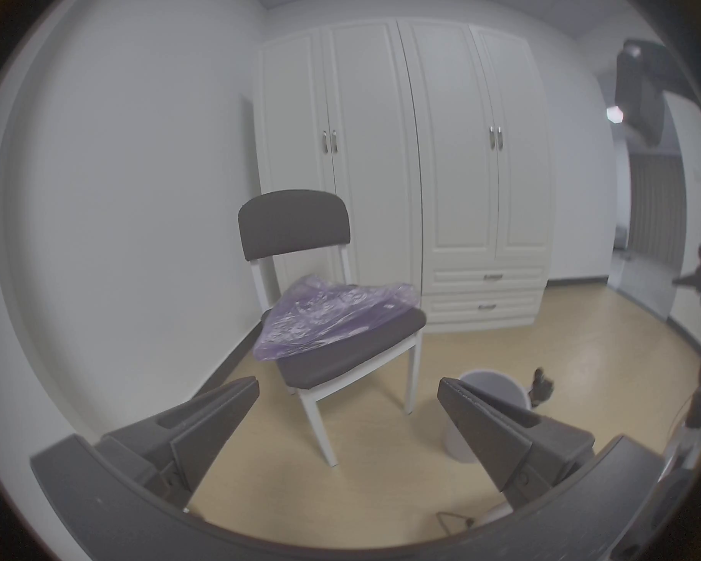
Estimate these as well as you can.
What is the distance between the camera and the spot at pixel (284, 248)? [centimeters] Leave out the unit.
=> 61.6
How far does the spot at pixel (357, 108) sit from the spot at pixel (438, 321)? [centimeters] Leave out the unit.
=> 117.0
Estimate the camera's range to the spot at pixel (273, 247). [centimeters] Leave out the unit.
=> 59.6
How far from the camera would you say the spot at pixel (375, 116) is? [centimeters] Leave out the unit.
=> 74.9
